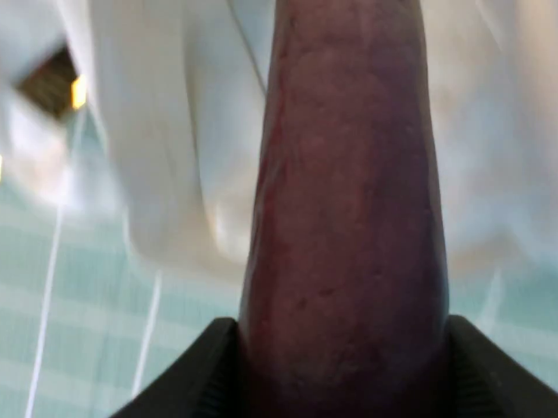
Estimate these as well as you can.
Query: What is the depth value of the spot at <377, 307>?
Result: 8.7 centimetres.
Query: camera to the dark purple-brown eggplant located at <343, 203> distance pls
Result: 9.2 centimetres.
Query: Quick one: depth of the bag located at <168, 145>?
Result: 21.4 centimetres.
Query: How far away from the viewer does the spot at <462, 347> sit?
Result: 9.7 centimetres.
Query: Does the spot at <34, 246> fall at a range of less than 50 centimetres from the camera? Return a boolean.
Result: True
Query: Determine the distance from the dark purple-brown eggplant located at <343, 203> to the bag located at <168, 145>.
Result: 13.7 centimetres.
